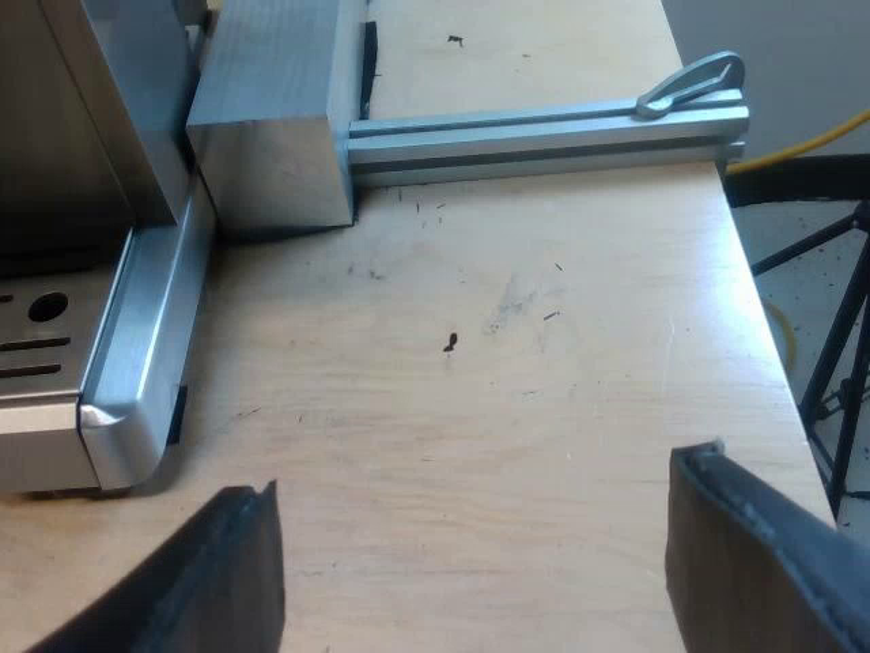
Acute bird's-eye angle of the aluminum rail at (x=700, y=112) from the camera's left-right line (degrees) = 6
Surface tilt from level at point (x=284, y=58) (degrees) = 1
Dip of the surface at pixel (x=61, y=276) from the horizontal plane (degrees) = 1
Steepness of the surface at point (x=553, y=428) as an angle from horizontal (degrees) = 0
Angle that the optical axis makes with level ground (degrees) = 49
